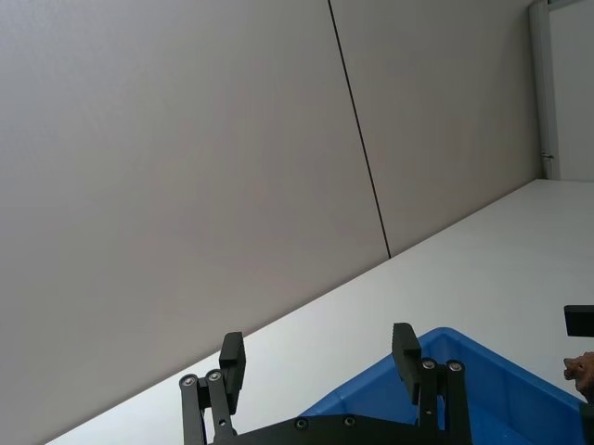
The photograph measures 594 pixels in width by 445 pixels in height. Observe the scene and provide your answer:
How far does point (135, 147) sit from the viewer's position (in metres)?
0.445

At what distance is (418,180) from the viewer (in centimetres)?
65.8

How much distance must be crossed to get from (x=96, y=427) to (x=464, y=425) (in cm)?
47.2

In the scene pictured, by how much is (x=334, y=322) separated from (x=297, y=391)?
126 mm

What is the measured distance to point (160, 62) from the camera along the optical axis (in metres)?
0.448

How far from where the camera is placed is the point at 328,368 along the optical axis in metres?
0.437

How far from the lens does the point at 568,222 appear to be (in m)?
0.593

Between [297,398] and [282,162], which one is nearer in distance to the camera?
[297,398]

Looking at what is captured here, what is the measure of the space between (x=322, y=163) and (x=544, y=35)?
1.619 ft

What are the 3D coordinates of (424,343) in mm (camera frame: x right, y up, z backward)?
(115, -115, -332)

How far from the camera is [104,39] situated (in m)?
0.419

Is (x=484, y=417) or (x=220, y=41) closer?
(x=484, y=417)

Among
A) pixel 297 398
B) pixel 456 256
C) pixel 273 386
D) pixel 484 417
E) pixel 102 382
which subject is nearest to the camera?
pixel 484 417

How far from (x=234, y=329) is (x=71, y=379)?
8.24 inches

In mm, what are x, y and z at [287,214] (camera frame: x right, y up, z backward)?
(-17, 4, -553)

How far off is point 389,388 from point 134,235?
0.341m

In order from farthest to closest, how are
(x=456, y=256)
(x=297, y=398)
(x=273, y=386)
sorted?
(x=456, y=256), (x=273, y=386), (x=297, y=398)

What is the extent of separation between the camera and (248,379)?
0.454 metres

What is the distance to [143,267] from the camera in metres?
0.466

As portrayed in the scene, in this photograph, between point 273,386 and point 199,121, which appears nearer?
point 273,386

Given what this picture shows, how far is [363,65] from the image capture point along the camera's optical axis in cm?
57.4

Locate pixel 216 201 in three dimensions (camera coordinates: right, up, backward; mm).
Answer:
(-112, 21, -500)

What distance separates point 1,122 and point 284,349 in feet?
1.379
